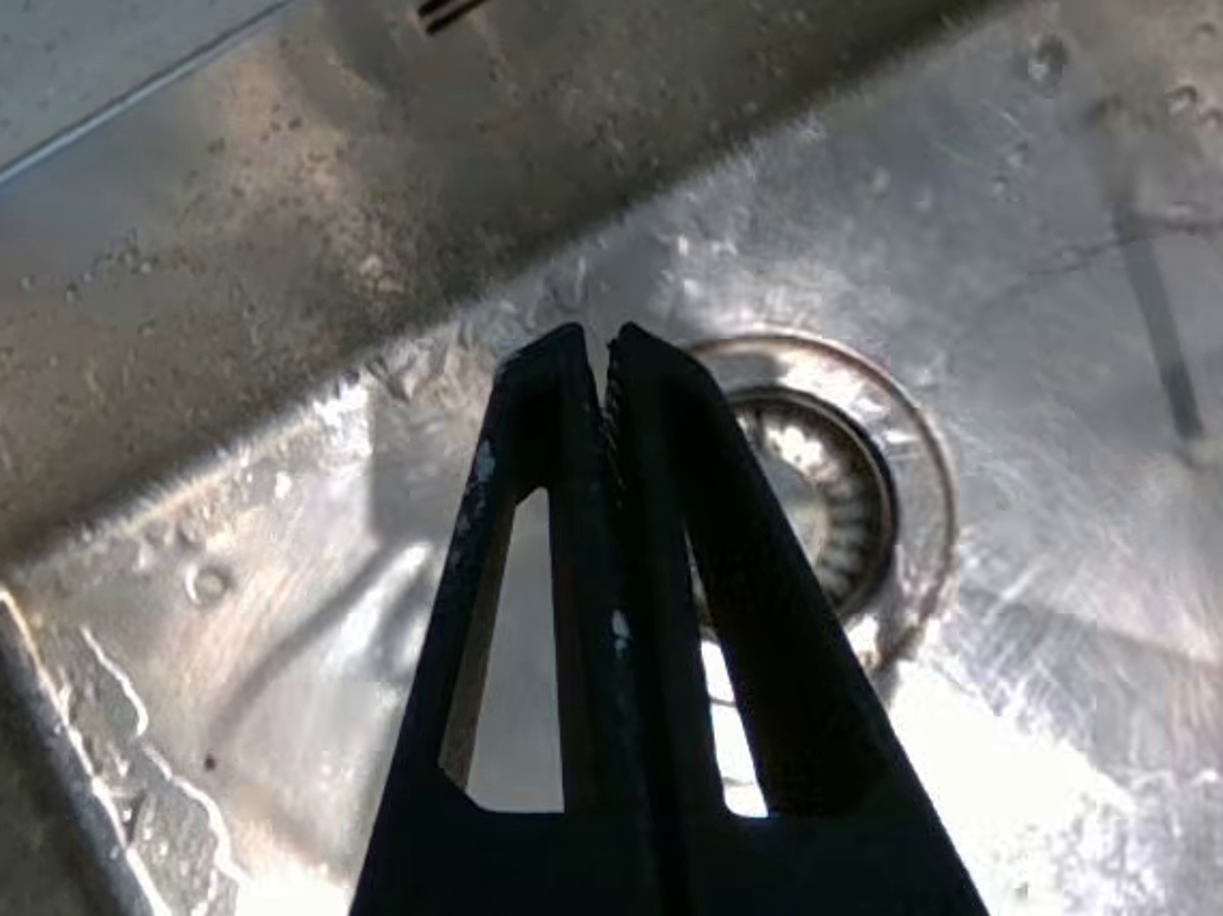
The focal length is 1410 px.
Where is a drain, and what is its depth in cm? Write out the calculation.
Pixel: (835, 427)
Edge pixels: (784, 334), (932, 612)
Span in pixels = sqrt((932 - 784)^2 + (612 - 334)^2) = 315 px
Physical span: about 10.1 cm
Depth = focal length * physical span / span in pixels = 1410 * 10.1 / 315 = 45.2 cm
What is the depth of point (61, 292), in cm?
32.1
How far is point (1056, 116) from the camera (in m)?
0.456
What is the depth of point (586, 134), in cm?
38.2
